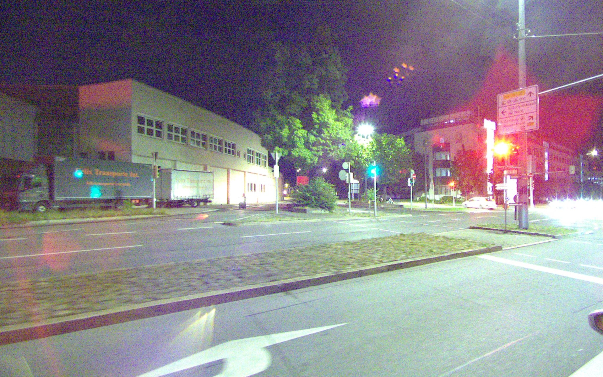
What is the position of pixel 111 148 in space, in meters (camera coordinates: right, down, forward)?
(-18.20, -3.89, 29.25)

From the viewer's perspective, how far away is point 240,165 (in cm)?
4811

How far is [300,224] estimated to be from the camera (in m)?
14.1

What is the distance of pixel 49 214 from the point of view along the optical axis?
15.1 m

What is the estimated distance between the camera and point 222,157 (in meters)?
42.9

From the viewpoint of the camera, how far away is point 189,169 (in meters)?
31.4

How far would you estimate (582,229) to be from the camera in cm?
1338

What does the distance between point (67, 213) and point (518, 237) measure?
22.3 meters

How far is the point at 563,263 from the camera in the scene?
6.70 m

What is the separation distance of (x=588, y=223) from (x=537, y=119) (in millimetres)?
7556

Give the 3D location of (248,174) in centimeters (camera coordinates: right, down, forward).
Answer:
(-935, -262, 5188)

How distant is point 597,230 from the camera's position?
1304cm

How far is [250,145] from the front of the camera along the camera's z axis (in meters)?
52.2

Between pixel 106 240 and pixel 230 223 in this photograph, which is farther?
pixel 230 223

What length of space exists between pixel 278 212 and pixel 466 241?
14.6m

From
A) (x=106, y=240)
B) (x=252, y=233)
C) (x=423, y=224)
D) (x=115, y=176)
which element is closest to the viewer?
(x=106, y=240)

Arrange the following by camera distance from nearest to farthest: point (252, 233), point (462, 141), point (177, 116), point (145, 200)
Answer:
point (252, 233), point (145, 200), point (177, 116), point (462, 141)

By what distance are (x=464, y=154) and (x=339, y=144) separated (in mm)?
47865

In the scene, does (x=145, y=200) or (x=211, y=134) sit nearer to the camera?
(x=145, y=200)

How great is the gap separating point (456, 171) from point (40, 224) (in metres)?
64.5

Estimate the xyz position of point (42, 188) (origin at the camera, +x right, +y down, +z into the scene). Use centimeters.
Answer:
(-1675, -15, 1984)

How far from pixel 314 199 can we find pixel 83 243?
1840 centimetres
